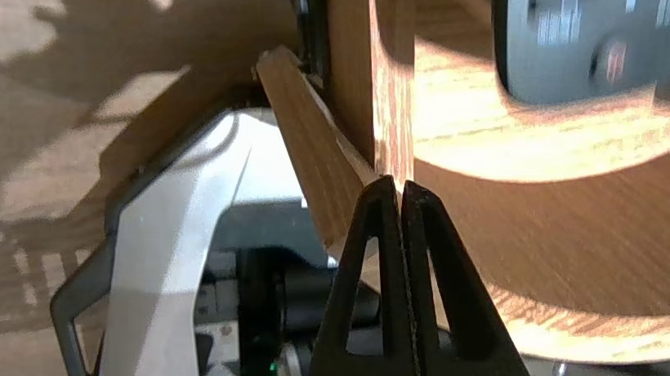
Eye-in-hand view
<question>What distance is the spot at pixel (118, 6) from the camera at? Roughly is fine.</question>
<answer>26 inches.</answer>
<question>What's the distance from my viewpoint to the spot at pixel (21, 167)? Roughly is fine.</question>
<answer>28 inches.</answer>
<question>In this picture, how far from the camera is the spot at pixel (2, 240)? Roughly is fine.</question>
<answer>30 inches.</answer>
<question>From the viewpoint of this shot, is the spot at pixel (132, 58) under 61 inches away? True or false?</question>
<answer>True.</answer>
